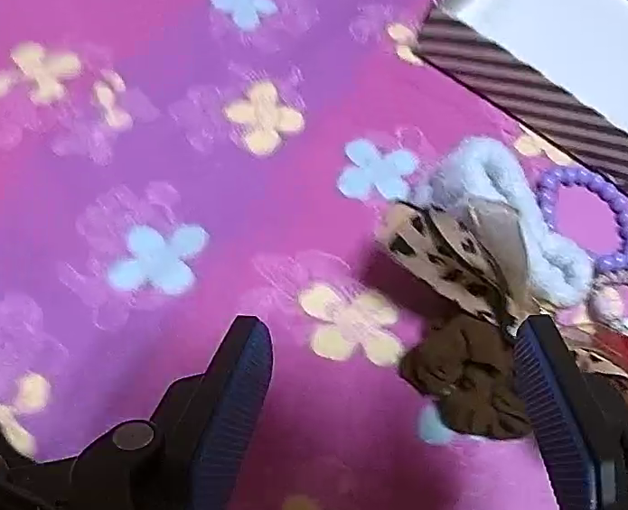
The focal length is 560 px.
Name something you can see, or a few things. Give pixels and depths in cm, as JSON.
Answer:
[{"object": "brown scrunchie", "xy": [468, 383], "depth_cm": 20.1}, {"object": "leopard bow", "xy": [450, 247], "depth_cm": 17.5}]

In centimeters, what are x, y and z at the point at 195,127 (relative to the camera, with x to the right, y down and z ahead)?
(-5.7, -5.9, 25.6)

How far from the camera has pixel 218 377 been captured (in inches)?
3.87

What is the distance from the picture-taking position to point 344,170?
260 millimetres

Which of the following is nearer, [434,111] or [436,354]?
[436,354]

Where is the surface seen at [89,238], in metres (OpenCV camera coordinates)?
(-0.096, -0.005, 0.223)

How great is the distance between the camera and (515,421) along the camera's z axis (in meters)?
0.197

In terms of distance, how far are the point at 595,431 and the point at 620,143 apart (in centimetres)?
23.3

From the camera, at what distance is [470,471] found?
20.5 cm

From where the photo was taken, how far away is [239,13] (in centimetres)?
29.5

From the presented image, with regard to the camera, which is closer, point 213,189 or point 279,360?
point 279,360

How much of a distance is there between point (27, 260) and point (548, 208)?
0.808ft

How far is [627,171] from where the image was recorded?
10.57 inches

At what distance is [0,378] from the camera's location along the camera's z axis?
7.51 inches

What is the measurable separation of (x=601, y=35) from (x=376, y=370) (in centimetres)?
31.0

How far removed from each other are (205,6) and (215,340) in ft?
0.632

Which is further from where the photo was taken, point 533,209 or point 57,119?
point 57,119

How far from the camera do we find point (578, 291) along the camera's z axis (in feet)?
0.676
